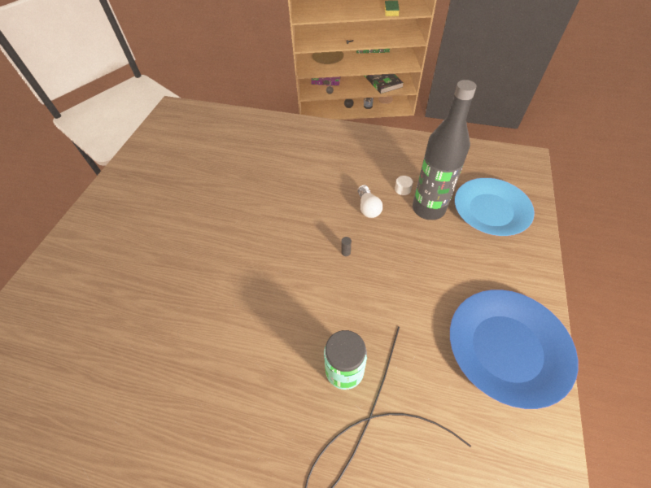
camera to the cylinder at (x=346, y=246) distance pls
Give it in mm. -> 744
Is the gap between the camera and the plate at (x=513, y=349) smaller than 300 mm? (yes/no) -> No
what depth is the bottle at (x=444, y=157) at
Give it in mm. -> 677
Please report the distance between the lens and the spot at (x=481, y=105). Give it in mm. -> 2041
Is it the spot at (x=466, y=107) or the spot at (x=170, y=241) that's closer to the camera? -> spot at (x=466, y=107)
Work out whether the spot at (x=517, y=323) or the spot at (x=100, y=237) is the more distant one. -> spot at (x=100, y=237)
What's the z-distance of the spot at (x=471, y=176) from the camera, in mm? -> 896
